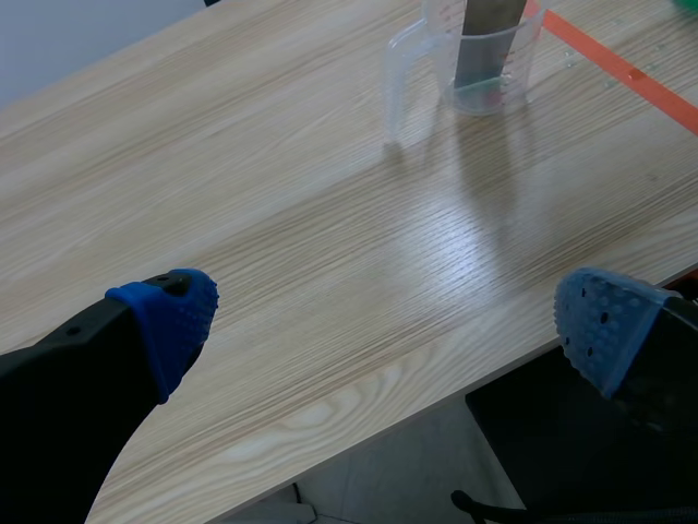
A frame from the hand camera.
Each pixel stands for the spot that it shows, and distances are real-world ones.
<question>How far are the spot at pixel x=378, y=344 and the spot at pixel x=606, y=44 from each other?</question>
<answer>It's about 0.340 metres.</answer>
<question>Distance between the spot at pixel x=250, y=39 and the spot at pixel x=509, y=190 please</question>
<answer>Around 0.374 metres.</answer>
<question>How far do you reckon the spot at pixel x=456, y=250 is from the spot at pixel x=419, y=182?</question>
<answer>roughly 0.072 metres</answer>
